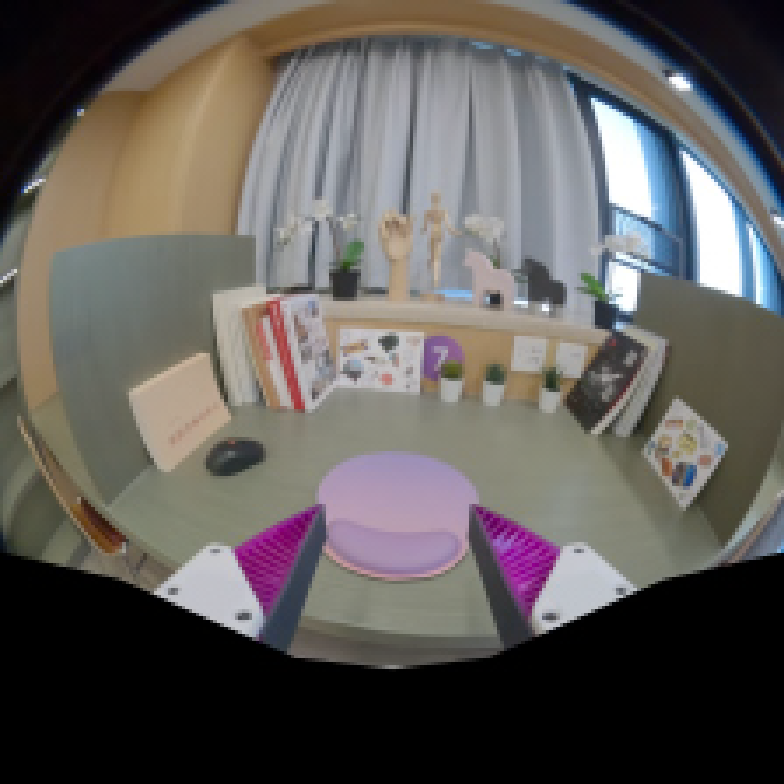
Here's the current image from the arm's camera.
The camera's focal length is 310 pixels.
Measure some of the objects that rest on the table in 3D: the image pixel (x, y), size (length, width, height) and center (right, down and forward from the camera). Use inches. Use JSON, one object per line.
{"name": "purple mouse pad", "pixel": [390, 516], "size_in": [9.4, 8.4, 0.8], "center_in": [0.2, 5.9, 15.8]}

